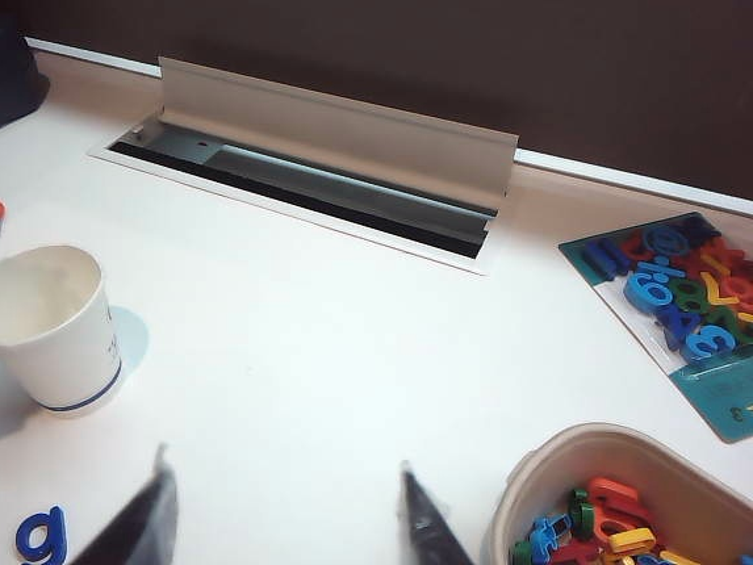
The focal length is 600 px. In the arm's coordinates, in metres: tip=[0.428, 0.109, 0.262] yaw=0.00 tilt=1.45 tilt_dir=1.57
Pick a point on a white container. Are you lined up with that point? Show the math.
White container: at (702, 518)
Going straight down, the gripper lands: below the picture
Offset right in the picture ≈ 0.175 m
Offset up in the picture ≈ 0.092 m
Picture right, in the arm's axes = (cos(yaw), sin(yaw)) = (cos(0.00), sin(0.00)) = (1.000, 0.000)
Picture up, in the arm's axes = (-sin(yaw), cos(yaw)) = (0.000, 1.000)
Move = offset right × picture right + offset up × picture up = 0.175 × (1.000, 0.000) + 0.092 × (0.000, 1.000) = (0.175, 0.092) m
Target = tip + move = (0.428, 0.109) + (0.175, 0.092) = (0.603, 0.201) m
Distance to move = √(0.175² + 0.092²) = 0.198 m
Lined up (within 0.02 m)? 0.198 ≥ 0.02, so no
